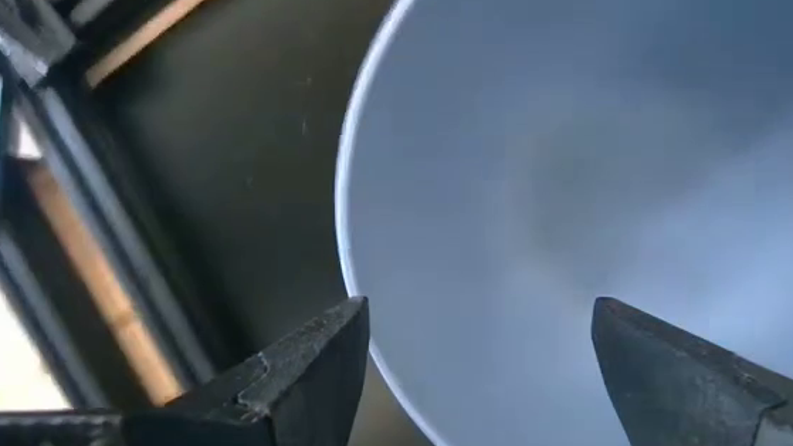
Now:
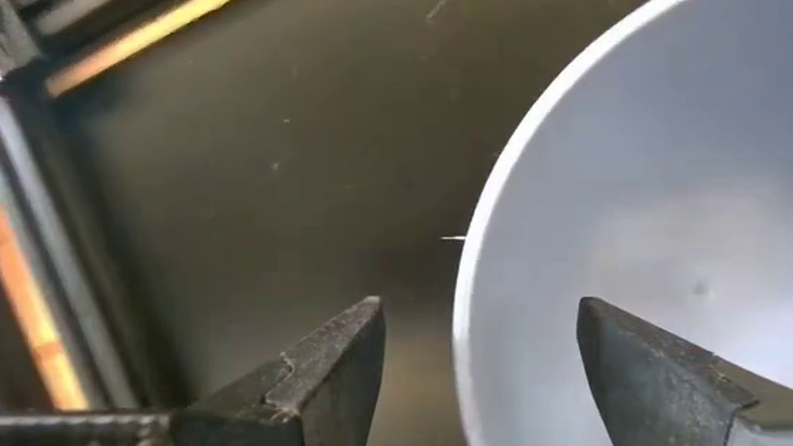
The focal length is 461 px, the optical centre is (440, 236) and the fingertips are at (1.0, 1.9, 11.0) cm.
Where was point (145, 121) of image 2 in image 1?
[178, 100]
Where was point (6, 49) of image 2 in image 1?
[48, 42]
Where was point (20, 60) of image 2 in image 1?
[61, 51]
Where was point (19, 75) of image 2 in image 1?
[63, 67]
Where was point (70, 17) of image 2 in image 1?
[96, 7]
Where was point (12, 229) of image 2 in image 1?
[78, 212]
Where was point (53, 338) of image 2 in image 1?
[126, 309]
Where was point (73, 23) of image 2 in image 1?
[98, 14]
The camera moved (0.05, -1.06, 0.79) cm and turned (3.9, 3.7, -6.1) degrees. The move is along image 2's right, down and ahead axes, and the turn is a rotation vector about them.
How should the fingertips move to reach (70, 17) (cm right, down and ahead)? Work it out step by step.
Match in image 1: (96, 7)
Lens distortion: small
Corrected for the turn = (96, 7) rotated by (-3.9, -3.7, 6.1) degrees = (86, -2)
Disparity in y = -2 - 17 = -19 px
Pixels from centre = -2 - 236 = -238 px
Depth = (focal length * move down - pixels from centre * move ahead) / disparity = (461 * (-1.06) - (-238) * 0.79) / (-19) = (-488.66 - (-188.02)) / (-19) = -300.64 / (-19) = 15.8 cm
Right of the camera ≈ -12.9 cm
Down from the camera ≈ -7.6 cm
Offset = (right, down, depth) - fingertips = (-12.9, -7.6, 15.8) - (1.0, 1.9, 11.0) = (-13.9, -9.5, 4.8) cm
Between the fingers? no
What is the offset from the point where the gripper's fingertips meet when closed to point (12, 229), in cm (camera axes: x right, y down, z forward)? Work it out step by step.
Match in image 1: (78, 212)
Lens distortion: small
Corrected for the turn = (78, 212) rotated by (-3.9, -3.7, 6.1) degrees = (32, 201)
Disparity in y = 201 - 229 = -28 px
Pixels from centre = 201 - 236 = -35 px
Depth = (focal length * move down - pixels from centre * move ahead) / disparity = (461 * (-1.06) - (-35) * 0.79) / (-28) = (-488.66 - (-27.65)) / (-28) = -461.01 / (-28) = 16.5 cm
Right of the camera ≈ -15.6 cm
Down from the camera ≈ -0.3 cm
Offset = (right, down, depth) - fingertips = (-15.6, -0.3, 16.5) - (1.0, 1.9, 11.0) = (-16.6, -2.2, 5.5) cm
Between the fingers? no
